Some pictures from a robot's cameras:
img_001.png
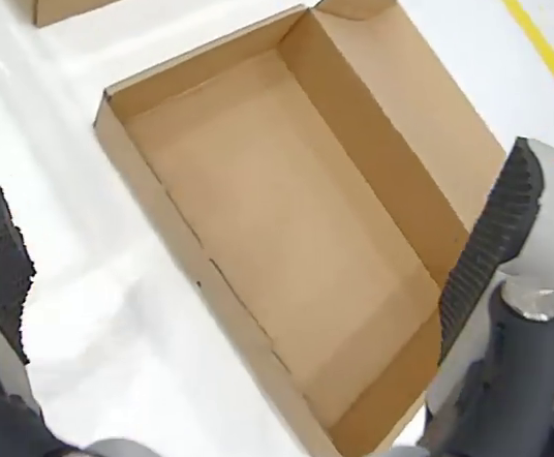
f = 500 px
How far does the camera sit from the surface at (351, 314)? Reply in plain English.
In this image, the depth of the surface at (351, 314) is roughly 18.2in.

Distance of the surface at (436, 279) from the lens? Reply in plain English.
The camera sees the surface at (436, 279) at a depth of 20.0in.

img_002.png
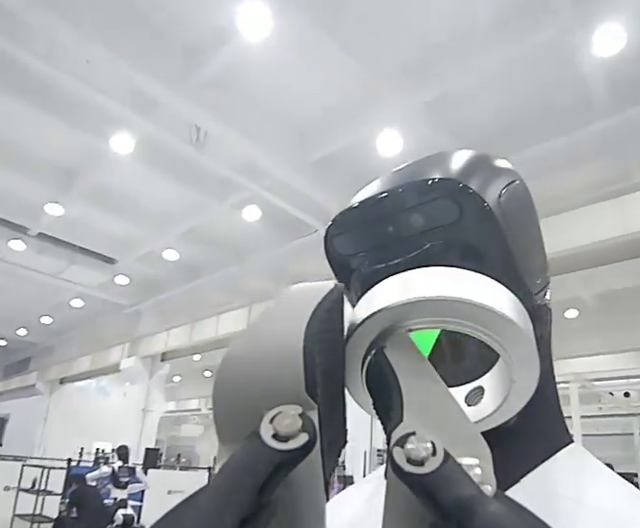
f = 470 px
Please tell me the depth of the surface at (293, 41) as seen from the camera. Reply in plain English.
Measured from the camera, the surface at (293, 41) is 144.5in away.

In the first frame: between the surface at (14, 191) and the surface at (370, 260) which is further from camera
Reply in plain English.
Comparing the surface at (14, 191) with the surface at (370, 260), the object at greater depth is the surface at (370, 260).

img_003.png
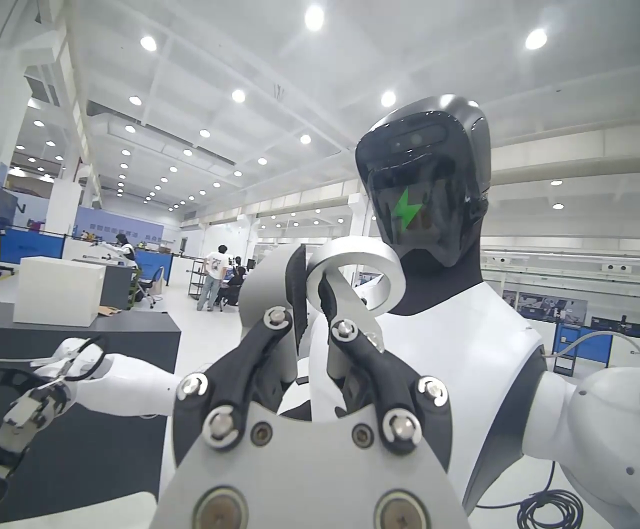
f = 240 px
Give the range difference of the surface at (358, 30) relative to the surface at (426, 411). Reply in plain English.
The surface at (358, 30) is farther from the camera than the surface at (426, 411) by 113.6in.

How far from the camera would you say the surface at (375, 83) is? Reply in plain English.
The z-distance from the camera to the surface at (375, 83) is 144.0in.

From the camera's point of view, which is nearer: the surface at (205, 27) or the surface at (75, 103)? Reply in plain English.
Out of the surface at (205, 27) and the surface at (75, 103), closest to the camera is the surface at (205, 27).

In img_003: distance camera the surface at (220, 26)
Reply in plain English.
In camera coordinates, the surface at (220, 26) has a depth of 124.5in.

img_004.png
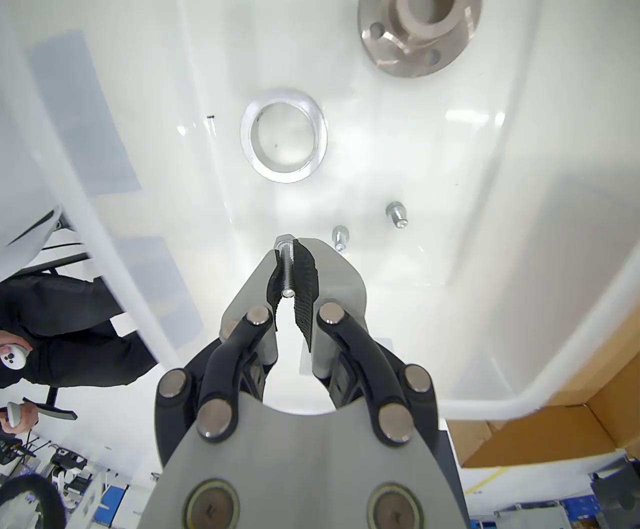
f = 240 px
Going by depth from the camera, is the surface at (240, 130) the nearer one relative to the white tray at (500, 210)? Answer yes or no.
Yes

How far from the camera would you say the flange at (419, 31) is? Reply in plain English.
The distance between the camera and the flange at (419, 31) comes out to 3.6in.

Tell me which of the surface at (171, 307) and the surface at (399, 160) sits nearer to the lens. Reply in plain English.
Between the surface at (171, 307) and the surface at (399, 160), the one closer to the camera is the surface at (399, 160).

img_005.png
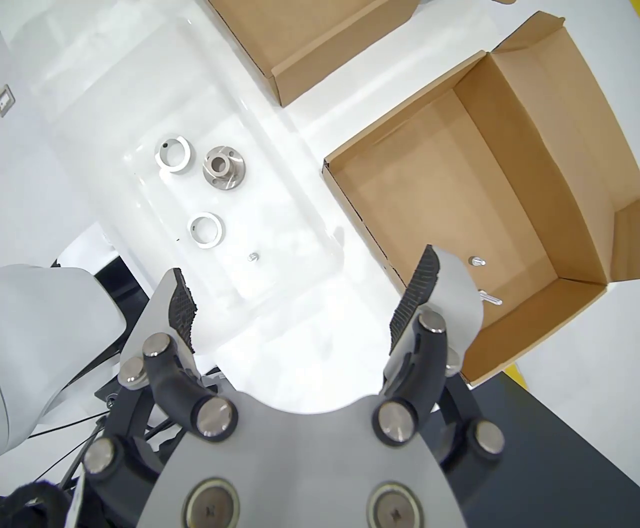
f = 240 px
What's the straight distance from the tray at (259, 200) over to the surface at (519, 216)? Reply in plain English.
The distance of the tray at (259, 200) from the surface at (519, 216) is about 14.2in.

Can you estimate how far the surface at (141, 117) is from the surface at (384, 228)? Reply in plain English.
The distance separating the surface at (384, 228) and the surface at (141, 117) is roughly 14.3in.

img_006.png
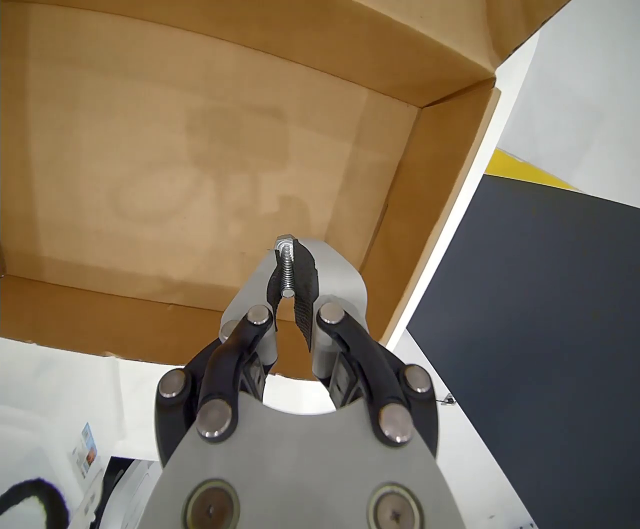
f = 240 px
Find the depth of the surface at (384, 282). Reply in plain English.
The surface at (384, 282) lies at roughly 7.1in from the camera.

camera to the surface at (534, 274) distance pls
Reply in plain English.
From the lens, the surface at (534, 274) is about 25.4in away.

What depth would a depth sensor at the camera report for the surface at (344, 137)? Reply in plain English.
The picture puts the surface at (344, 137) at a depth of 6.8in.

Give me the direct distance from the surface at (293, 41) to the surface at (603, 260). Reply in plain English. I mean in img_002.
distance from the surface at (293, 41) to the surface at (603, 260) is roughly 152.1in

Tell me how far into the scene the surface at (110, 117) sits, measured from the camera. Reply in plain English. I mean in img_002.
The z-distance from the camera to the surface at (110, 117) is 174.6in.

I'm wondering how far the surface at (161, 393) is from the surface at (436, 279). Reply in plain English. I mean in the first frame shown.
The segment joining the surface at (436, 279) and the surface at (161, 393) has a length of 11.1in.

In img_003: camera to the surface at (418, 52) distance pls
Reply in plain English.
From the lens, the surface at (418, 52) is about 120.1in away.

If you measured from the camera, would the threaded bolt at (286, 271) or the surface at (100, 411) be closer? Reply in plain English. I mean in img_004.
The threaded bolt at (286, 271) and the surface at (100, 411) differ in depth, and the closer of them is the threaded bolt at (286, 271).

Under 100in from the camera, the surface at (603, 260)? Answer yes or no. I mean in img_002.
No

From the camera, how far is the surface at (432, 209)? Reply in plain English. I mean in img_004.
The camera sees the surface at (432, 209) at a depth of 6.3in.

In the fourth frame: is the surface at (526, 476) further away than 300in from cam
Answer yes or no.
No

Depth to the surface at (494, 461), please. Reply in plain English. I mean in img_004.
From the lens, the surface at (494, 461) is about 10.2in away.

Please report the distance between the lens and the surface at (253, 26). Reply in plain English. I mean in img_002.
The distance from the camera to the surface at (253, 26) is 141.0in.

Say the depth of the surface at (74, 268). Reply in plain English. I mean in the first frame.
Looking through the camera, the surface at (74, 268) is about 14.8in away.

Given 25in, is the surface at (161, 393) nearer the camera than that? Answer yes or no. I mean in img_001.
Yes

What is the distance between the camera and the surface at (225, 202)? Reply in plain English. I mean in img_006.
The surface at (225, 202) is at a depth of 7.2in.

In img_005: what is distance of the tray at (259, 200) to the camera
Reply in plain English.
Seen from the camera, the tray at (259, 200) lies at a depth of 12.9in.

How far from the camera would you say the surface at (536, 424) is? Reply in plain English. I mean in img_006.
The picture puts the surface at (536, 424) at a depth of 21.4in.

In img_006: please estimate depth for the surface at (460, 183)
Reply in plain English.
The distance between the lens and the surface at (460, 183) is 5.1in.

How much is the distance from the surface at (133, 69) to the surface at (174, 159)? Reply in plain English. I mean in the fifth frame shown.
From the surface at (133, 69) to the surface at (174, 159) it is 4.2in.

